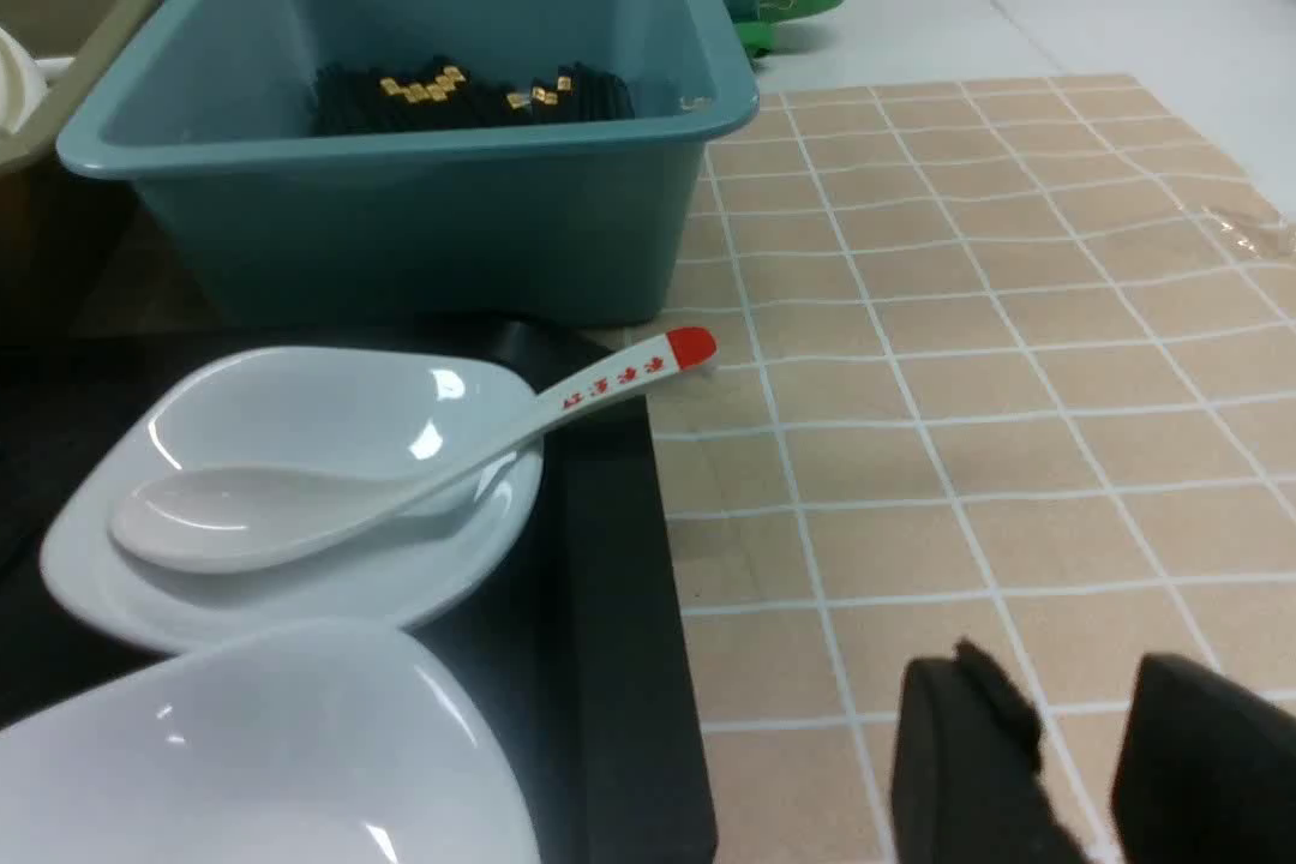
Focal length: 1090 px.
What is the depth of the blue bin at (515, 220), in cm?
33.5
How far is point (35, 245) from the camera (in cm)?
37.0
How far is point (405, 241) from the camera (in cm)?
37.1
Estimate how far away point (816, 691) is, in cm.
27.8
